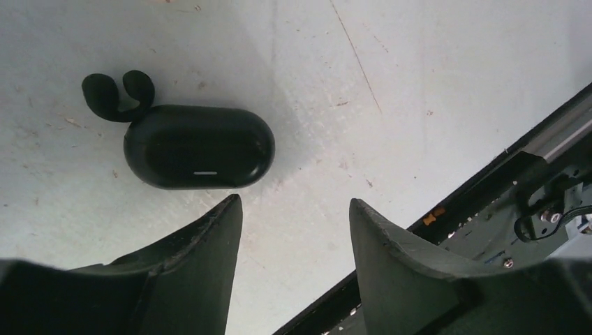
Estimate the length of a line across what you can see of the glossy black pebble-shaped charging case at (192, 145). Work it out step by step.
Physical size ≈ 8.1 cm
Opposite edges: (90, 108), (265, 172)
Apparent size = √((265 − 90)² + (172 − 108)²) = 186 px
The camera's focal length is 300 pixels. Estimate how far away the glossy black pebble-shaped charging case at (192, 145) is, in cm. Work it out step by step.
Depth = focal length × physical size ÷ apparent size = 300 × 8.1 ÷ 186 = 13.1 cm
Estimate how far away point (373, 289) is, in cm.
10.5
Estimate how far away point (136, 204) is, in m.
0.155
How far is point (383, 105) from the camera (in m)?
0.178
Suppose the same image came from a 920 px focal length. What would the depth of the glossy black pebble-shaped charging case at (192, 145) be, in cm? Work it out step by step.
Depth = focal length × physical size ÷ apparent size = 920 × 8.1 ÷ 186 = 40.1 cm
